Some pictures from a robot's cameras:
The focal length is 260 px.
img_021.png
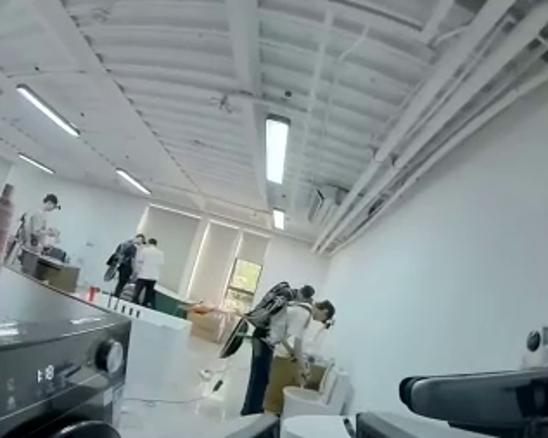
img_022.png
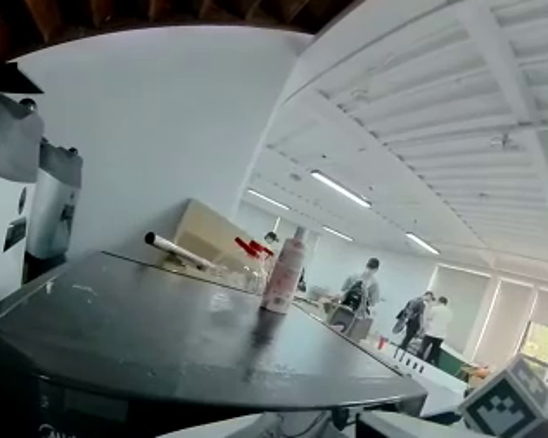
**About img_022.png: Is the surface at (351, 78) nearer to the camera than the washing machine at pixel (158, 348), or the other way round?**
The washing machine at pixel (158, 348).

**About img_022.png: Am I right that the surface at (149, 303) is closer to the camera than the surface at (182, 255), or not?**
Yes.

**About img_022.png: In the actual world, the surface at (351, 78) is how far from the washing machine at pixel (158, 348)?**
2.52 metres.

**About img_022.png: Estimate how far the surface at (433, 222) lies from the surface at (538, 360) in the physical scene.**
3.01 metres.

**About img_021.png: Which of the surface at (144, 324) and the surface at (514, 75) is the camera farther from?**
The surface at (144, 324).

